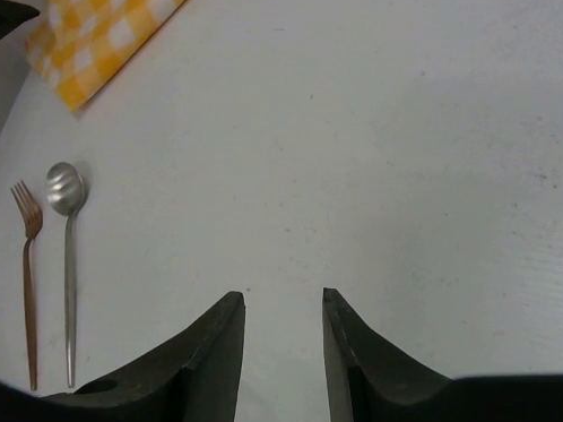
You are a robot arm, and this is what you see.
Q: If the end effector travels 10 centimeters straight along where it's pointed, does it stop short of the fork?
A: Yes
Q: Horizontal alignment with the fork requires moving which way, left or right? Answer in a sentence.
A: With respect to the fingers, the fork is located on the left.
